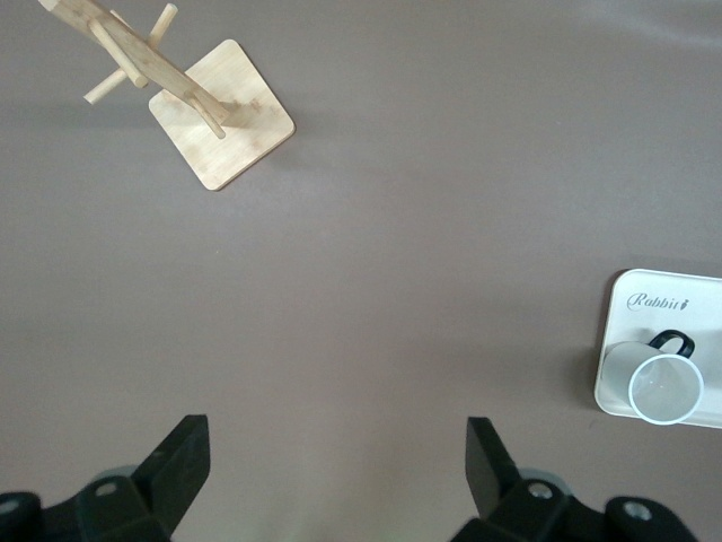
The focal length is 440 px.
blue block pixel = Blue block not visible.
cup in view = Yes.
